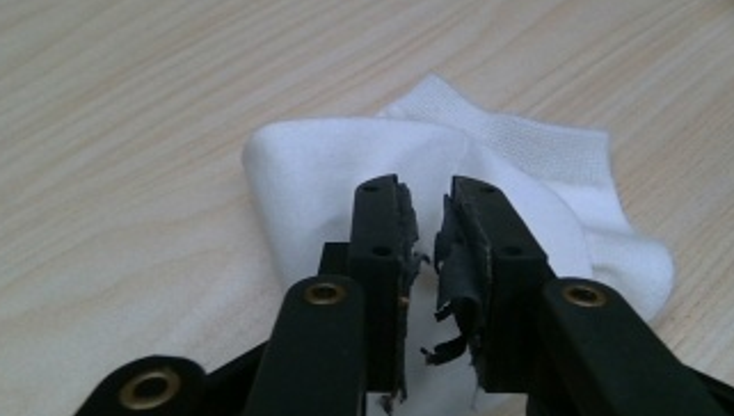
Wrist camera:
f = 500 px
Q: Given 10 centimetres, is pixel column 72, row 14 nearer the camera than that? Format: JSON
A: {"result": false}
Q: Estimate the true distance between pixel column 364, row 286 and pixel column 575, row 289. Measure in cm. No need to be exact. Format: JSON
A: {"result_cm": 3}
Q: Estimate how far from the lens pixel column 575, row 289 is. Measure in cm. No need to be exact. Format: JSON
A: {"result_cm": 7}
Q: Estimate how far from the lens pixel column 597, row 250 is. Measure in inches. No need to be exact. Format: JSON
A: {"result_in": 5}
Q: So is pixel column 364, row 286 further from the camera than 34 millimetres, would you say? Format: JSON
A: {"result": true}
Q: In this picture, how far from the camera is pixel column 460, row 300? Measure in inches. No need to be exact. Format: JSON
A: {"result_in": 3}
